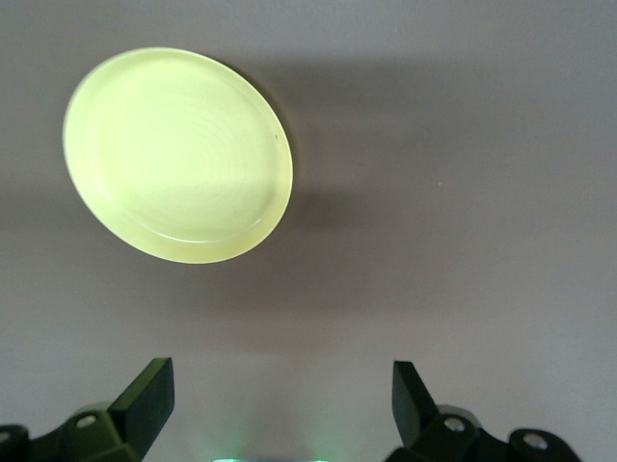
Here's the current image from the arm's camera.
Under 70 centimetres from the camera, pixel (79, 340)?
yes

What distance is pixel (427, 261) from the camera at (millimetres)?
369 millimetres

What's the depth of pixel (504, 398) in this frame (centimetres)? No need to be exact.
47 centimetres

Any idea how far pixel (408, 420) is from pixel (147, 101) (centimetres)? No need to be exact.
29 centimetres

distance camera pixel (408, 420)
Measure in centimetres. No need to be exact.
12 centimetres

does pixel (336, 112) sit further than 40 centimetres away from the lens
no

